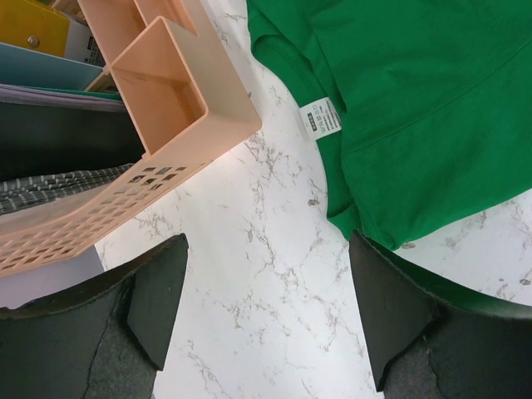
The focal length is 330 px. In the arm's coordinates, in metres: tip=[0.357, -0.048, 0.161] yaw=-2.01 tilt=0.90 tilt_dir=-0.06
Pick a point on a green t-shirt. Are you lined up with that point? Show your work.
Green t-shirt: at (416, 109)
Where the gripper would land if lowered vertically: (338, 213)
Gap right in the image ≈ 0.058 m
Gap up in the image ≈ 0.081 m
Image right, in the arm's axes = (cos(yaw), sin(yaw)) = (cos(-2.01), sin(-2.01)) = (-0.425, -0.905)
Image up, in the arm's axes = (-sin(yaw), cos(yaw)) = (0.905, -0.425)
Move = gap right × image right + gap up × image up = 0.058 × (-0.425, -0.905) + 0.081 × (0.905, -0.425) = (0.049, -0.087) m
Goal = tip + move = (0.357, -0.048) + (0.049, -0.087) = (0.406, -0.135) m
Length of the move = √(0.049² + (-0.087)²) = 0.100 m
Lined up (within 0.02 m)? 0.100 ≥ 0.02, so no
